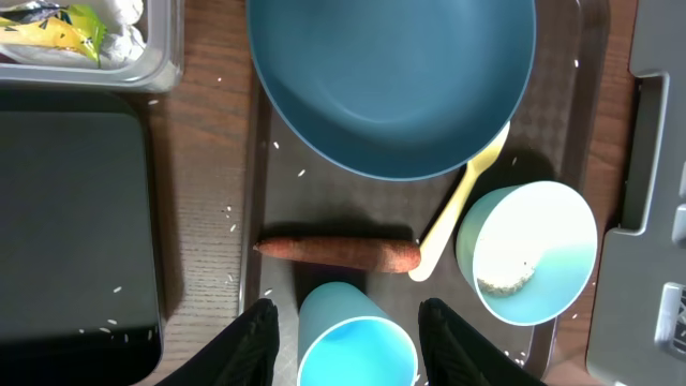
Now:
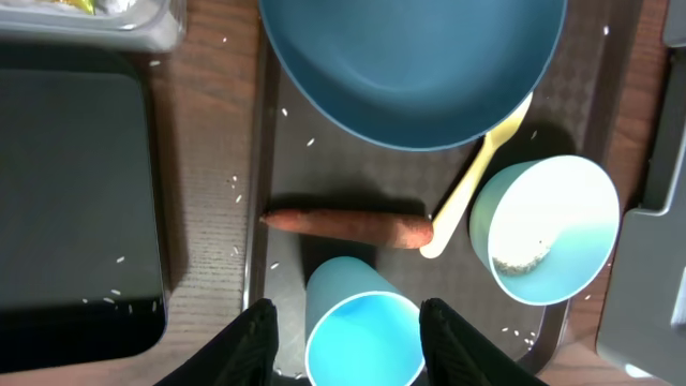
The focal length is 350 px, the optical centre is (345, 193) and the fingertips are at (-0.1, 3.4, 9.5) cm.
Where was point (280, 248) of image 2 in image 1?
[273, 275]
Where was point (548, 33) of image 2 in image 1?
[521, 67]
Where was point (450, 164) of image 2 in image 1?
[436, 191]
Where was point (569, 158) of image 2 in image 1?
[548, 183]
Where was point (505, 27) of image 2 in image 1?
[482, 62]
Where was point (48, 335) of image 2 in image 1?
[43, 366]
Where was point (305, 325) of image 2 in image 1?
[298, 350]
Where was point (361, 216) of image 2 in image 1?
[351, 242]
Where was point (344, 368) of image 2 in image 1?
out of view
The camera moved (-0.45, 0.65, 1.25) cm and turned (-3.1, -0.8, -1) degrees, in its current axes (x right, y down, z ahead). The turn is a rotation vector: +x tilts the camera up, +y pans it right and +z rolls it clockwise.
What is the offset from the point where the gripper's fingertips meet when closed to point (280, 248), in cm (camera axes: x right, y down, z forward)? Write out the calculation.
Same point in image 1: (273, 275)
Lens distortion: small
Corrected for the turn = (273, 275) rotated by (3.1, 0.8, 1) degrees = (278, 254)
Parallax in y = 254 - 248 = 6 px, too small to triangulate
Depth by eye ~ 26.6 cm
Right of the camera = (x - centre x) * depth / focal length = (280 - 345) * 26.6 / 350 = -4.9 cm
Down from the camera = (y - centre y) * depth / focal length = (248 - 193) * 26.6 / 350 = 4.2 cm
From the fingertips = (right, down, depth) - fingertips = (-4.9, 4.2, 26.6) - (-0.1, 3.4, 9.5) = (-4.8, 0.8, 17.1) cm
Is that point where the fingertips would close? no
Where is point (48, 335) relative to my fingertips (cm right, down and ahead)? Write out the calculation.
Same point in image 1: (43, 366)
Lens distortion: small
Corrected for the turn = (43, 366) rotated by (3.1, 0.8, 1) degrees = (56, 336)
Parallax in x = 56 - 48 = 8 px, too small to triangulate
Depth by eye ~ 23.1 cm
Right of the camera ~ -19.9 cm
Down from the camera ~ 9.5 cm
From the fingertips = (right, down, depth) - fingertips = (-19.9, 9.5, 23.1) - (-0.1, 3.4, 9.5) = (-19.8, 6.1, 13.6) cm
Is that point where the fingertips would close? no
